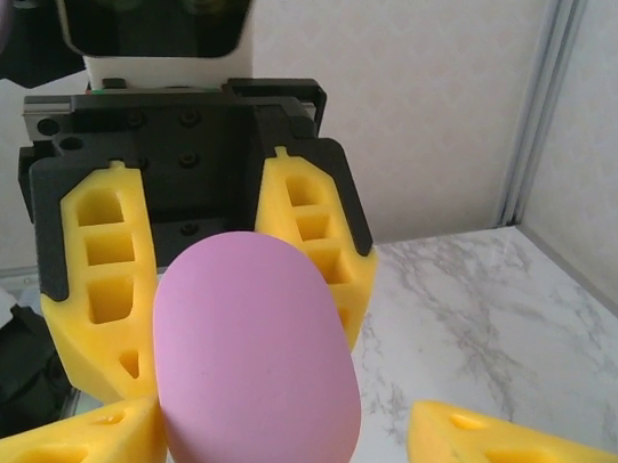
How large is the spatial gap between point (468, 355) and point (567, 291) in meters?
0.215

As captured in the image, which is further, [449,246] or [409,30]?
[449,246]

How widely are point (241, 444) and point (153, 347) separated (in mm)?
31

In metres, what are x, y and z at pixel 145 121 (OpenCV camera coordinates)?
(-0.048, -0.032, 0.131)

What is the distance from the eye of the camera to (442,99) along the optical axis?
72.8cm

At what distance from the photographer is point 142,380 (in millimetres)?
93

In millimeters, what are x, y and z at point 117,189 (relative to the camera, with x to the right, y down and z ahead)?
(-48, -10, 110)

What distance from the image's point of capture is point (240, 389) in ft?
0.274

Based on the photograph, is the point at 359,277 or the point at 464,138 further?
the point at 464,138

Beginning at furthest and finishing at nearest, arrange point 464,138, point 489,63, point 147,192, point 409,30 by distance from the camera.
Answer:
1. point 464,138
2. point 489,63
3. point 409,30
4. point 147,192

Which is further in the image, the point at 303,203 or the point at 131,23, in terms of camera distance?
the point at 303,203

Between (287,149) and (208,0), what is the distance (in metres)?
0.045

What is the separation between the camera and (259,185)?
13.8 centimetres

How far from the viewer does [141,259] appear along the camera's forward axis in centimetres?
10.4

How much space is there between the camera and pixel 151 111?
13.0cm

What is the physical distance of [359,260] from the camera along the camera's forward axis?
4.86 inches

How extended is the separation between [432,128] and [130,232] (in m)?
0.711

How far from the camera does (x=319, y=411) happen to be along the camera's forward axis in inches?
3.35

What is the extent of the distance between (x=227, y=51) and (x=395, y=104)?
63.3 cm

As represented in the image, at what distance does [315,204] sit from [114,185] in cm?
5.5

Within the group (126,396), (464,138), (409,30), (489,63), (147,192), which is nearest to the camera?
(126,396)

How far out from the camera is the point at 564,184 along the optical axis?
2.436 feet

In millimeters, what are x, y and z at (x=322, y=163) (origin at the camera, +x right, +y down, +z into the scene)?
(4, -20, 133)
